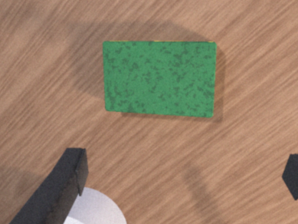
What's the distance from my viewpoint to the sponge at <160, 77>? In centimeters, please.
About 22.0cm from the camera.
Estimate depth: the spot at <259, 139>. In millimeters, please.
It's 240mm away.
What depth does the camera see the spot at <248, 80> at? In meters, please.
The camera is 0.227m from the spot at <248, 80>.
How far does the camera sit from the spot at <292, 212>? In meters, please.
I'd estimate 0.253m.
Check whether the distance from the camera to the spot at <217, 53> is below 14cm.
no
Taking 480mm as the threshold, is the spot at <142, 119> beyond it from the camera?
no
